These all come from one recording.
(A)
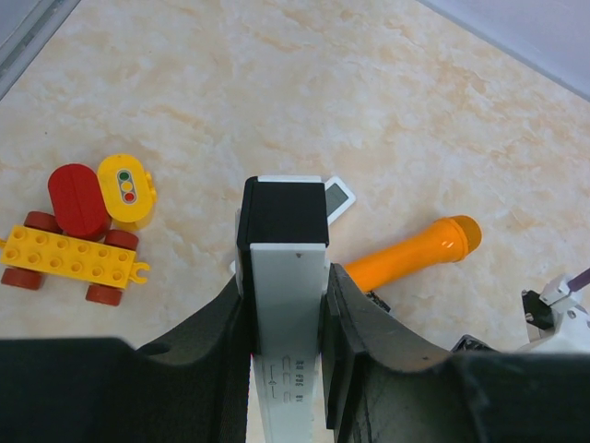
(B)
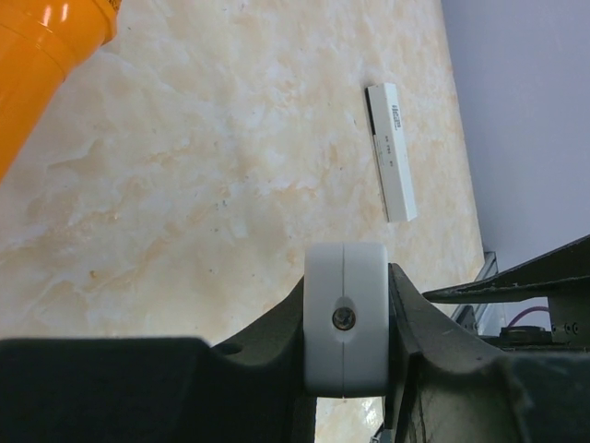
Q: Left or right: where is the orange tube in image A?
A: right
